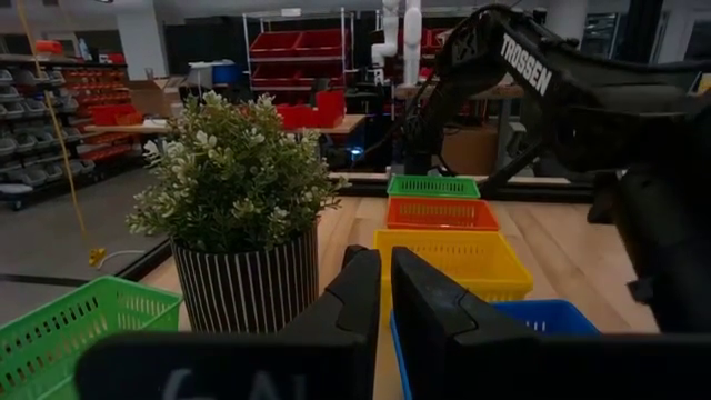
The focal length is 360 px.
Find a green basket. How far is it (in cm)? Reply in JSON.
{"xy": [408, 185], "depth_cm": 67.5}
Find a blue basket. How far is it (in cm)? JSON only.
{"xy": [551, 317], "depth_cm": 29.2}
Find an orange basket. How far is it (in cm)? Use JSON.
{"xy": [416, 212], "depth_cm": 57.9}
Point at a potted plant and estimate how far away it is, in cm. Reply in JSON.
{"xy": [242, 190], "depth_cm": 27.2}
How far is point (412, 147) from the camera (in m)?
0.677
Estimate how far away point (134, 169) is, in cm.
373.8
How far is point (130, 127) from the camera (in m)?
2.091
